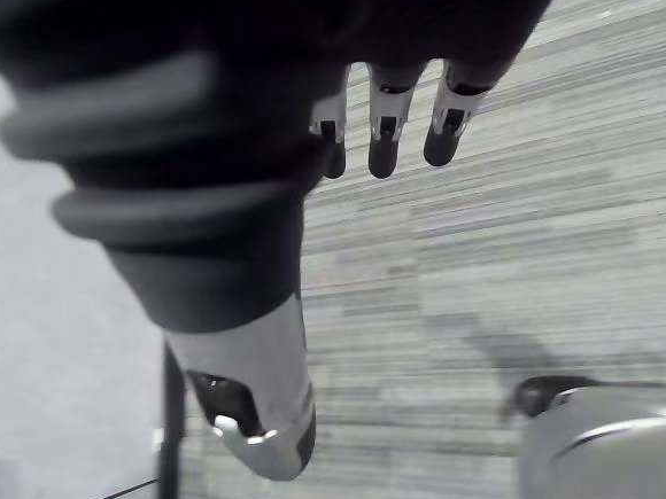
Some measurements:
### Camera-to-surface at (31, 352) range? Tell me briefly.
Looks like 559 mm.

### Camera-to-surface at (663, 342) range? Tell me briefly.
Looks like 454 mm.

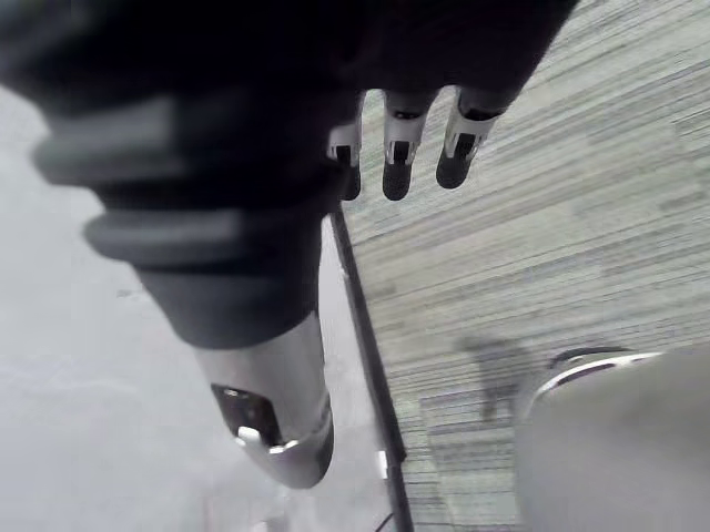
### Camera-to-surface at (480, 91) range? Tell me briefly.
Looks like 85 mm.

### Camera-to-surface at (251, 511) range? Tell me briefly.
Looks like 357 mm.

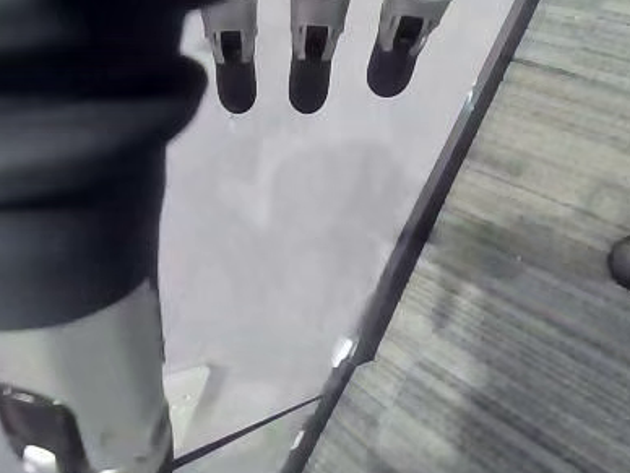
### Camera-to-surface at (590, 384) range? Tell me briefly.
Looks like 582 mm.

### Camera-to-surface at (164, 264) range? Tell me briefly.
Looks like 313 mm.

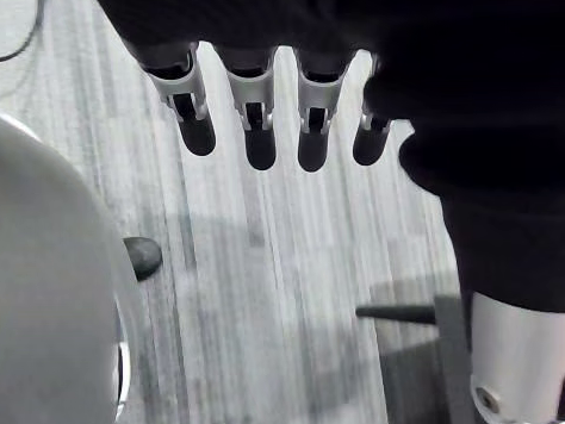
### Camera-to-surface at (225, 322) range? Tell me briefly.
Looks like 634 mm.

### Camera-to-surface at (137, 144) range? Tell me briefly.
Looks like 621 mm.

